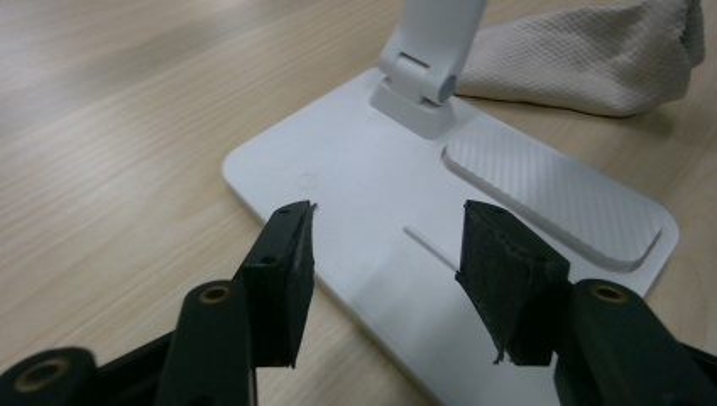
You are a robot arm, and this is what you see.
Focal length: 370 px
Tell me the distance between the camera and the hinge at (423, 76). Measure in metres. 0.168
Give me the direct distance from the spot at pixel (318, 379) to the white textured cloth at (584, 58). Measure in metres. 0.232
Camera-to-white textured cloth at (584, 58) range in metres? 0.221
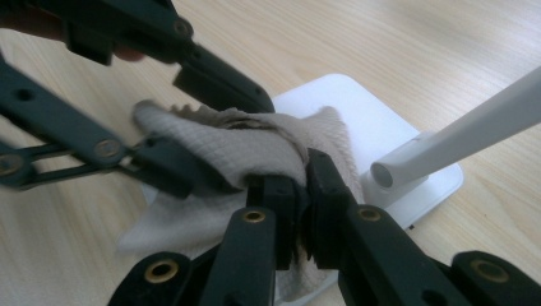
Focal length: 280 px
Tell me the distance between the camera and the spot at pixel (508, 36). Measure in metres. 0.281
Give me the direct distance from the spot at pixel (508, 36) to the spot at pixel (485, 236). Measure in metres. 0.237
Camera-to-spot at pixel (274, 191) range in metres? 0.075
